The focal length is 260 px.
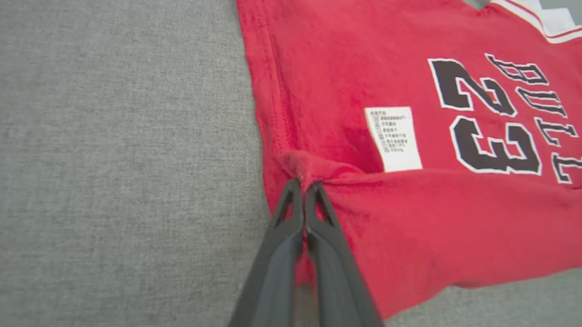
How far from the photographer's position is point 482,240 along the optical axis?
0.438ft

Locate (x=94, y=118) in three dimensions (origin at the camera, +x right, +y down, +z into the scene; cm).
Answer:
(-9.3, -2.1, 12.8)

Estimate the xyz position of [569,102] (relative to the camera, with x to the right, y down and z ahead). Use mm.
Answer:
(274, -61, 226)

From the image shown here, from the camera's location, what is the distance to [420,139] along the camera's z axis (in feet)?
0.531

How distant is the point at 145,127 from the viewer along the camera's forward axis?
0.131 meters

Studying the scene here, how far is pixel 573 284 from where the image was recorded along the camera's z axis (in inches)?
6.18

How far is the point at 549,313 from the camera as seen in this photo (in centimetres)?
14.6

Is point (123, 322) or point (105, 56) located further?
point (105, 56)

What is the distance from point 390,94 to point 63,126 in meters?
0.178

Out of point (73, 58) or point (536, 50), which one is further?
point (536, 50)

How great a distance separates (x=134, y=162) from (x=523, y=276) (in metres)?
0.226

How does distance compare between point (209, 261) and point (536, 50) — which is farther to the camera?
point (536, 50)

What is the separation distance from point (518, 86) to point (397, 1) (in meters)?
0.133

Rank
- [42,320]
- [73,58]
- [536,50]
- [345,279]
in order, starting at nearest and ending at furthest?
[345,279]
[42,320]
[73,58]
[536,50]

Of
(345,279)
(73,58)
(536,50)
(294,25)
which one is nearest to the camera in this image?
(345,279)

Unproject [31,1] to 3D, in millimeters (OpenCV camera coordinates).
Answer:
(-149, -93, 149)

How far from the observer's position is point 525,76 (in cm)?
22.4

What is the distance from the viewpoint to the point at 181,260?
0.113 meters

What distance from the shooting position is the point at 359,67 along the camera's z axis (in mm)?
165

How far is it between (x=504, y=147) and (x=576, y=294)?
11.6cm

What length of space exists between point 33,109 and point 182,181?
0.078 meters

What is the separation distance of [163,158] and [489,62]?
10.61 inches

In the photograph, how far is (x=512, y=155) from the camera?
177 mm
